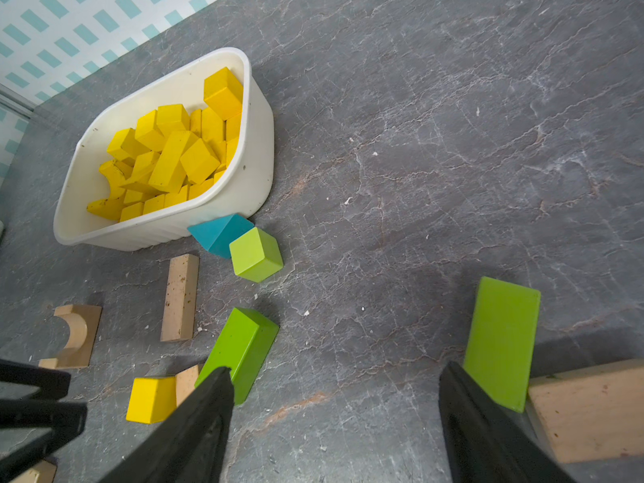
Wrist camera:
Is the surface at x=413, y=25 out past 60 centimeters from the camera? No.
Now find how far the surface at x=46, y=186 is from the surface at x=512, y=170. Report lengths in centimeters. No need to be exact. From the surface at x=512, y=170 to the surface at x=46, y=186 it is 69 centimeters.
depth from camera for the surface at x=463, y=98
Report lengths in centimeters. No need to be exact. In camera coordinates, the surface at x=463, y=98 has a depth of 22 centimeters.
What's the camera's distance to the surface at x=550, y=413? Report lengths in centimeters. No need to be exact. The z-distance from the camera to the surface at x=550, y=413 is 13 centimeters.
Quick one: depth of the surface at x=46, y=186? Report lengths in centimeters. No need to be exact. The depth of the surface at x=46, y=186 is 49 centimeters.
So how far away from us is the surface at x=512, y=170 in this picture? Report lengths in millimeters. The surface at x=512, y=170 appears at a camera distance of 191 millimeters.
